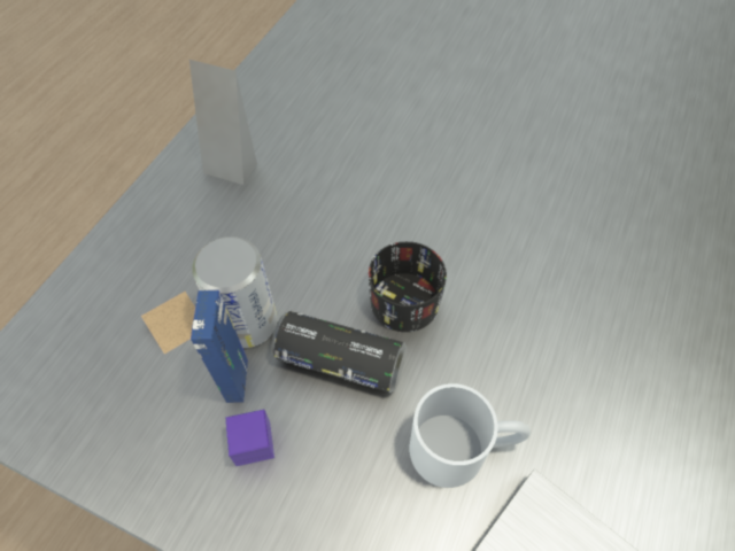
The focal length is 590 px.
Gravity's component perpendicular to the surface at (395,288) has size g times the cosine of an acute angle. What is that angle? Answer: about 0 degrees
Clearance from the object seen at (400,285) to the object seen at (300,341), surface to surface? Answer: about 2.5cm
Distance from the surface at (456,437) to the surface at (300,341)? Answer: about 18.3cm
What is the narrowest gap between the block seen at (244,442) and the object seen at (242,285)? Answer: about 8.6cm
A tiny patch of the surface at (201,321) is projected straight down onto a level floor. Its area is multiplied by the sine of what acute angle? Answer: about 90 degrees
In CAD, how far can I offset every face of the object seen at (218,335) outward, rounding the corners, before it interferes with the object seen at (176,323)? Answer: about 5.1cm
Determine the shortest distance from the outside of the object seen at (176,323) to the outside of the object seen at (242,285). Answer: about 1.2cm
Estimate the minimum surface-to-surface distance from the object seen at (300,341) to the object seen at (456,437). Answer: about 3.7cm
